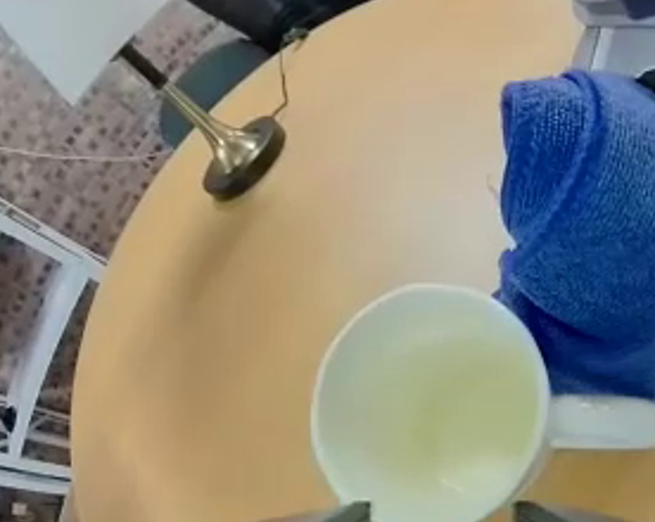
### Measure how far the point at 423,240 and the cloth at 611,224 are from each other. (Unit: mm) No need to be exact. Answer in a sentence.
The real-world distance between the point at 423,240 and the cloth at 611,224 is approximately 186 millimetres.

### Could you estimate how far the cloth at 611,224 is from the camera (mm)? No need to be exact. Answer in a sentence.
In this image, the depth of the cloth at 611,224 is roughly 67 millimetres.

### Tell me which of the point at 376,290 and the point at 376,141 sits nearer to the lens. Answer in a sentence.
Of the point at 376,290 and the point at 376,141, the one in front from the camera's view is the point at 376,290.

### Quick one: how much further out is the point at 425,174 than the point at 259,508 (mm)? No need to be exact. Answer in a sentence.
From the camera, the point at 425,174 is more distant than the point at 259,508 by 63 millimetres.

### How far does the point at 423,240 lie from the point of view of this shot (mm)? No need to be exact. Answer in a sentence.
The distance from the camera to the point at 423,240 is 253 millimetres.

